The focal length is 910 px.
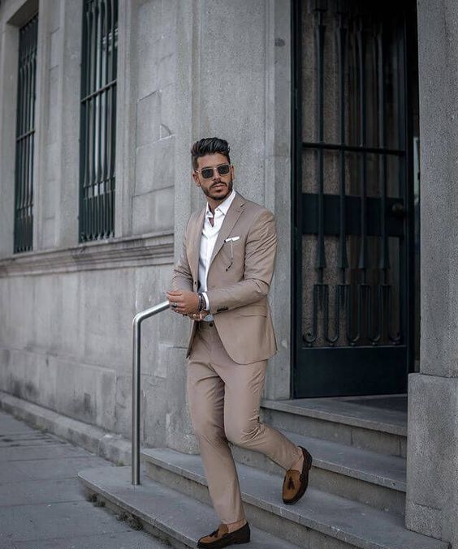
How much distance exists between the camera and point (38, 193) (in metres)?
11.4

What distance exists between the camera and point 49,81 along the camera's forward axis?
11.2m

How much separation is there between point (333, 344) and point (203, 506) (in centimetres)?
202

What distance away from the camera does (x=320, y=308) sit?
736 centimetres

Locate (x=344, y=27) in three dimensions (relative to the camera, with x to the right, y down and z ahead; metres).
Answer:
(0.95, -2.04, 7.53)

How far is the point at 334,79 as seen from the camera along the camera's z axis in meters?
7.53

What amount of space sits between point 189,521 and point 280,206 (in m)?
2.62

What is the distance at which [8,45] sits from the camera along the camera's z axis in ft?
42.7

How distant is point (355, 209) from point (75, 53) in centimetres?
457

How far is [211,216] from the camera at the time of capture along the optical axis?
200 inches

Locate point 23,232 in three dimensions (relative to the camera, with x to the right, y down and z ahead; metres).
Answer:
(-2.81, -0.58, 12.49)

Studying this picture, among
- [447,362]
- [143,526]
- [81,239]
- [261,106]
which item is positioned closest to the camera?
[447,362]

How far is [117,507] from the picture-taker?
20.6ft

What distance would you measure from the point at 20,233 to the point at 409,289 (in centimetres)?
677

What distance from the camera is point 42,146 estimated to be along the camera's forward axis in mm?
11250

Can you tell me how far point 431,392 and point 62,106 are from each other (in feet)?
23.8

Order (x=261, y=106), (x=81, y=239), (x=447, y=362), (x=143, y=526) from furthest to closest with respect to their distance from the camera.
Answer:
(x=81, y=239) → (x=261, y=106) → (x=143, y=526) → (x=447, y=362)

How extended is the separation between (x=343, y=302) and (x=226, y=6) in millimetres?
2538

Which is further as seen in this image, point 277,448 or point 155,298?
point 155,298

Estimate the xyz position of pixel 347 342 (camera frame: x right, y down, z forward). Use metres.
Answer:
(0.96, 0.56, 7.45)

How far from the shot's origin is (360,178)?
24.6ft

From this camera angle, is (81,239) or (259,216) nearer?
(259,216)
